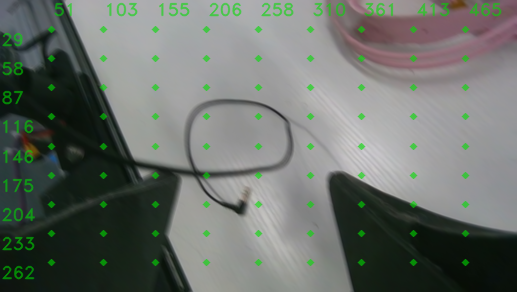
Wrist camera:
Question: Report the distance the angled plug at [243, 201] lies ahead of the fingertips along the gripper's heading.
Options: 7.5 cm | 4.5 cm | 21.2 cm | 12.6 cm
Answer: 4.5 cm

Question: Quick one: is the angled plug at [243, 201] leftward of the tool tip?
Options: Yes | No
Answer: Yes

